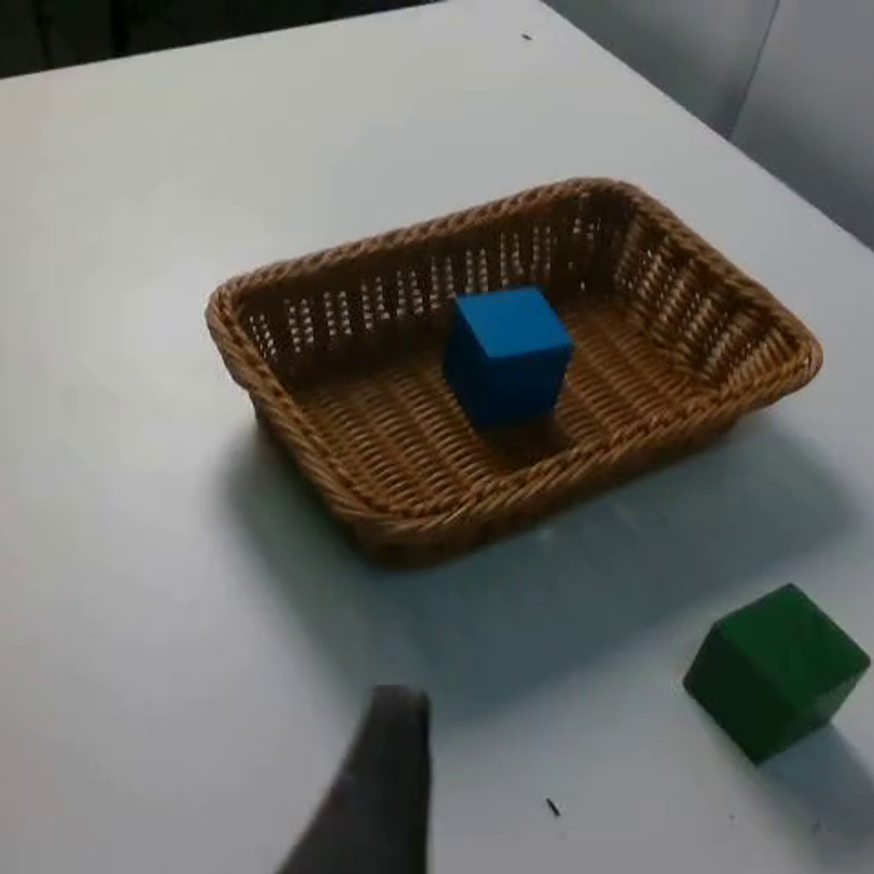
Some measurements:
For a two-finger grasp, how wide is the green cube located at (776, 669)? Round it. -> 7 cm.
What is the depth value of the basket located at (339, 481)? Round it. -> 49 cm.
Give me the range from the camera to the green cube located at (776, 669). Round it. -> 47 cm.
